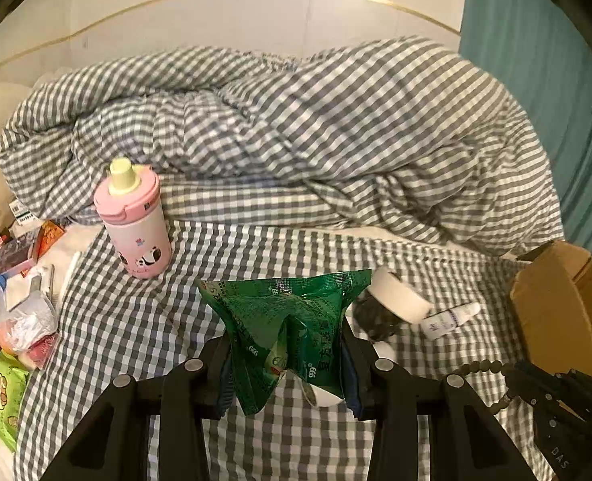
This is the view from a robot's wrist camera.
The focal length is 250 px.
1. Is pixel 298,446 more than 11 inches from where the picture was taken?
No
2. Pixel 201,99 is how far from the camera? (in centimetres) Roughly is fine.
31 centimetres or so.
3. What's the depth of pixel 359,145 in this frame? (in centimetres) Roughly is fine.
31 centimetres from the camera.
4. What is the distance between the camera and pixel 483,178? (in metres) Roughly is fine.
The depth is 0.29 metres.
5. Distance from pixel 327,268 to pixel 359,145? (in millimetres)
Around 174 millimetres.
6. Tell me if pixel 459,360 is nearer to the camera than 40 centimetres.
Yes
